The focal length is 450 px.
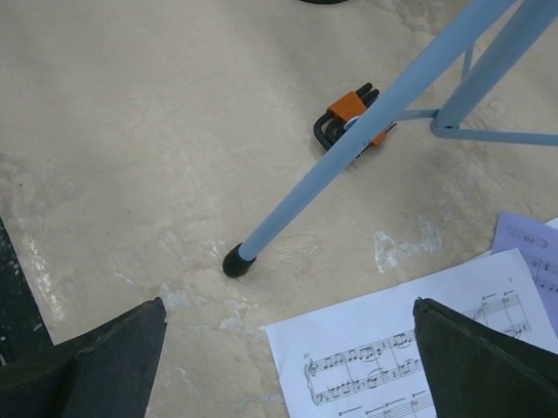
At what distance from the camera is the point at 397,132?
0.380 meters

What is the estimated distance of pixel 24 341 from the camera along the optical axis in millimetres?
320

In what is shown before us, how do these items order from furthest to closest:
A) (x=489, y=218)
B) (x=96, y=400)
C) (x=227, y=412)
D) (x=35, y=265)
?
(x=489, y=218)
(x=35, y=265)
(x=227, y=412)
(x=96, y=400)

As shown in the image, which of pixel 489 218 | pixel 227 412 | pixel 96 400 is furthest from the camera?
pixel 489 218

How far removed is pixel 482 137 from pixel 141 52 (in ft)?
0.962

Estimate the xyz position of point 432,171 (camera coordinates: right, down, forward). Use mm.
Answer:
(130, -32, 371)

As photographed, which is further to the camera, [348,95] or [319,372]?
[348,95]

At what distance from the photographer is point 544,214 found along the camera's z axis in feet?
1.197

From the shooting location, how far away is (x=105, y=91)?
14.89 inches

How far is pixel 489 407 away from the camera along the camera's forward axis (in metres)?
0.090

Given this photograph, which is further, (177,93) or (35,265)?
(177,93)

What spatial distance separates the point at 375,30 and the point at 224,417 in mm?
352

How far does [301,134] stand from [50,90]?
21.3cm

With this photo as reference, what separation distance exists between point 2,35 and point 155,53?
0.433ft

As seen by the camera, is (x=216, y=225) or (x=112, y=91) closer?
(x=216, y=225)

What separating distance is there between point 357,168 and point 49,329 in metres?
0.262

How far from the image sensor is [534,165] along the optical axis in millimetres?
378

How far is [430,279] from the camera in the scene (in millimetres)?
341

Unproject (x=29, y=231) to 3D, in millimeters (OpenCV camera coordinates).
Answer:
(-188, 16, 341)

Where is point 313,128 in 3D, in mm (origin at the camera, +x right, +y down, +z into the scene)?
(30, -68, 377)

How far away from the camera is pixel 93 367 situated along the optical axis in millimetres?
95

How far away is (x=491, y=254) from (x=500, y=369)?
0.964 ft

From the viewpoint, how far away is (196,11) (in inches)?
16.00
